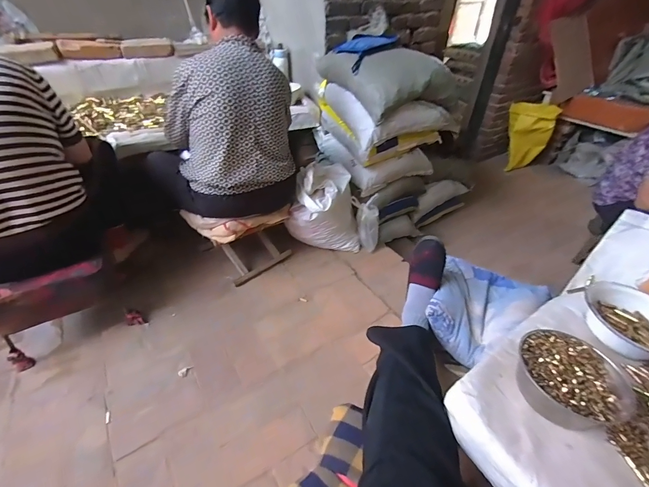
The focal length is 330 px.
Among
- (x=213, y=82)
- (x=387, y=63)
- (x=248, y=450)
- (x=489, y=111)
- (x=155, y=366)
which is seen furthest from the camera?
(x=489, y=111)

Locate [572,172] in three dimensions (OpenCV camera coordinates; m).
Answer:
(1.762, -0.505, 2.323)

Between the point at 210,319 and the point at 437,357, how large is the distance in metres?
0.77

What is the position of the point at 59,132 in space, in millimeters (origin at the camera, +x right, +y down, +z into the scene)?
(-774, -324, 954)

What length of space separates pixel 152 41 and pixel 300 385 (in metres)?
1.73

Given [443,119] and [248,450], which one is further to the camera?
[443,119]

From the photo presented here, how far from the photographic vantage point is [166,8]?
164.5 cm

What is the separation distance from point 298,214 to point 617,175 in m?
1.42

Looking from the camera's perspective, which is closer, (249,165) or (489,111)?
(249,165)

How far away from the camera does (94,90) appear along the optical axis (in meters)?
1.57

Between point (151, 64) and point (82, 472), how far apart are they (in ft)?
5.64

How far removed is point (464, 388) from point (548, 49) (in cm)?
240.3

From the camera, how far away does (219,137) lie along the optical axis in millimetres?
995

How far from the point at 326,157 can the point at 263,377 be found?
1.09 meters

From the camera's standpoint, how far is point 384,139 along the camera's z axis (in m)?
1.31

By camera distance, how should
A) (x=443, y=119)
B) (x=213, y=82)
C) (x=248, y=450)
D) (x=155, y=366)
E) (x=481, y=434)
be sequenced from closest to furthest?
(x=481, y=434)
(x=248, y=450)
(x=213, y=82)
(x=155, y=366)
(x=443, y=119)

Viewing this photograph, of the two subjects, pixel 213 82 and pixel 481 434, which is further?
pixel 213 82

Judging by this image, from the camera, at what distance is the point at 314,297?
4.140 feet

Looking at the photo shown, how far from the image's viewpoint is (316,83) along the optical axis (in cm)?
160.0

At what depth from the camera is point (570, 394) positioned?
1.706ft

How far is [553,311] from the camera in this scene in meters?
0.72

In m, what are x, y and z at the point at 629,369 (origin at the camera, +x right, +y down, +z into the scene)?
(0.577, 0.238, 0.618)

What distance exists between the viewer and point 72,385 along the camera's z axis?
1.00 metres
